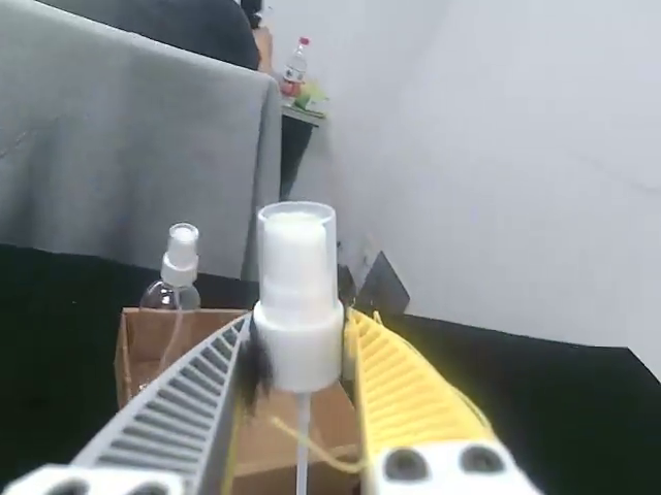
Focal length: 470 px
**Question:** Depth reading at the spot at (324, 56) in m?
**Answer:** 2.20 m

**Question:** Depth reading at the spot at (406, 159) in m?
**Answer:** 1.56 m

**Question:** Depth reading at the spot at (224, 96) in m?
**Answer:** 0.65 m

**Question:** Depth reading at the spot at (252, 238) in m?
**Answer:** 0.74 m

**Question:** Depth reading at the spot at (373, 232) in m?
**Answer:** 1.65 m

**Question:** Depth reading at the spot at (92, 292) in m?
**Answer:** 0.45 m

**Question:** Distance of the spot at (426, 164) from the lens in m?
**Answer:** 1.46 m

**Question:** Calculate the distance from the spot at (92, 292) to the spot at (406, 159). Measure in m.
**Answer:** 1.26 m

